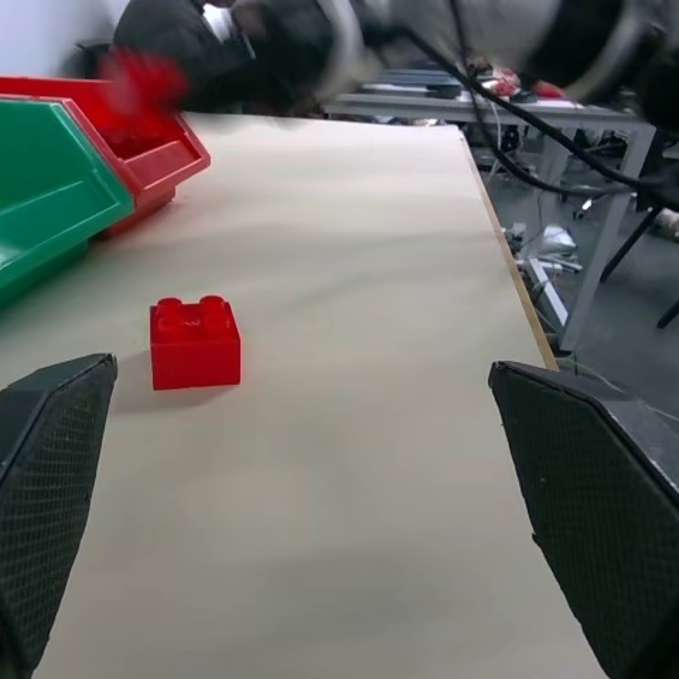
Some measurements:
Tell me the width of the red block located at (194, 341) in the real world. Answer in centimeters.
3 centimeters
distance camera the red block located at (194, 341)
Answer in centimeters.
20 centimeters
